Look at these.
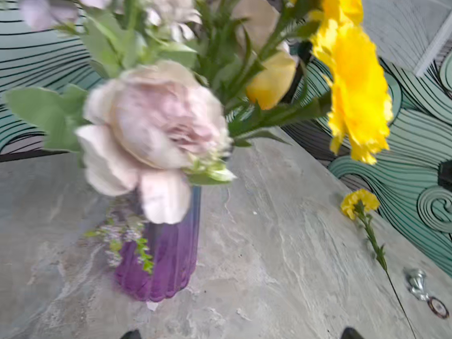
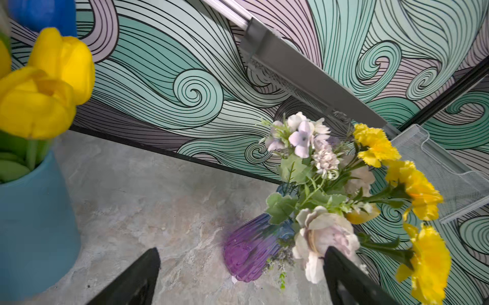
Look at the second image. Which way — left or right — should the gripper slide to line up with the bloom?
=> Right
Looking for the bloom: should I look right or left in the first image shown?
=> Left
